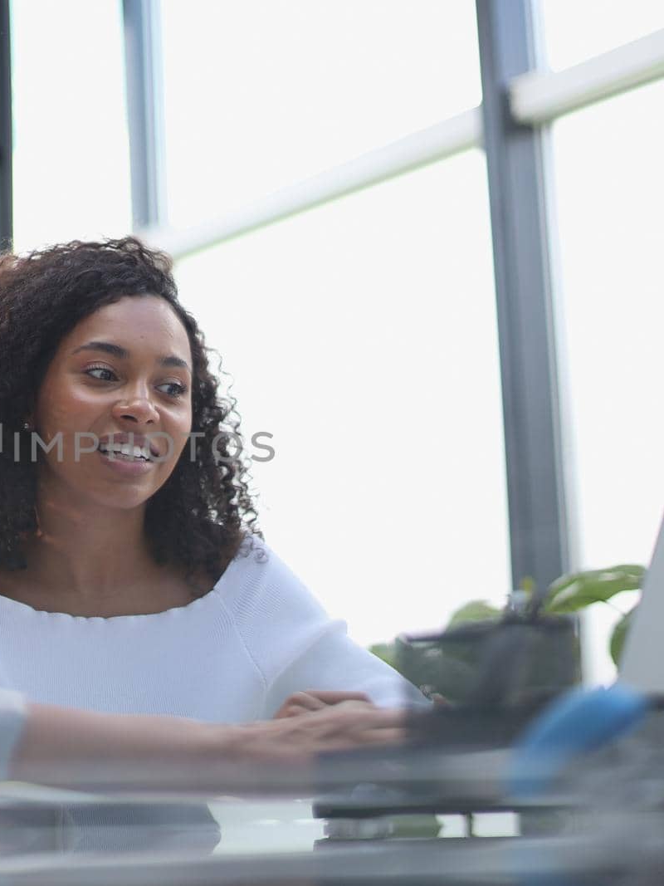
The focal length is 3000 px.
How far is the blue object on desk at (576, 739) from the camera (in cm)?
164.5
